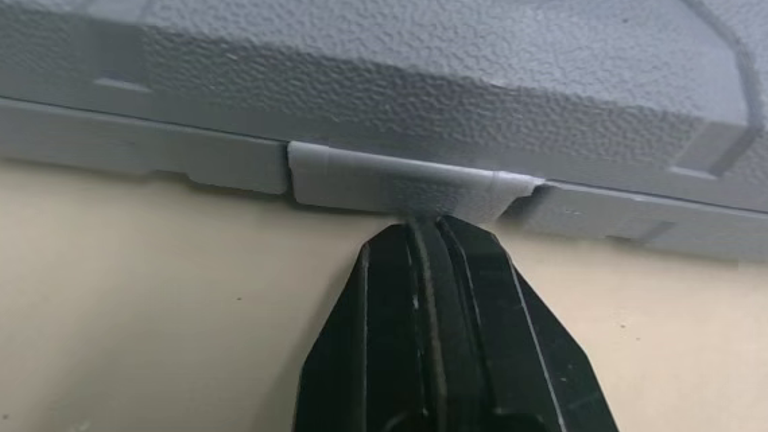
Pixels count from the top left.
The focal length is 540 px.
The photo places the latch at a depth of 8.0 centimetres.
The longest measurement of the latch is around 3.5 centimetres.
